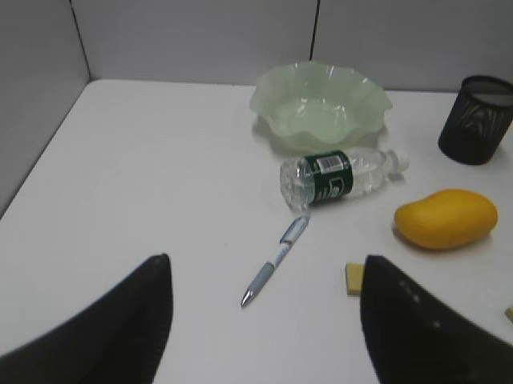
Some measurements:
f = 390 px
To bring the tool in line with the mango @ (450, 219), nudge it right.
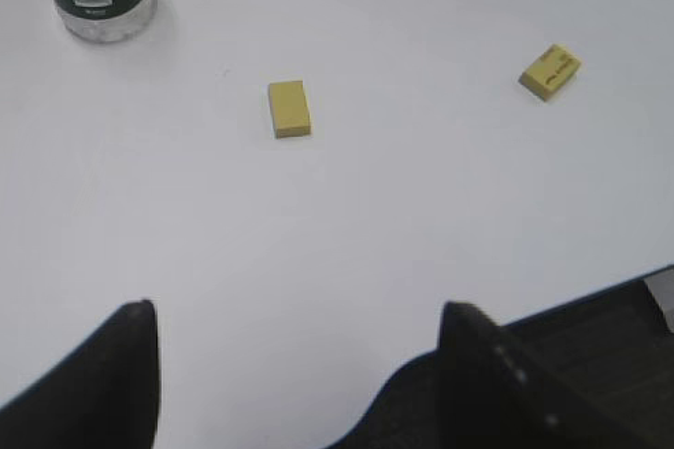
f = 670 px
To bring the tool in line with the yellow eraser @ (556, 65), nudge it right.
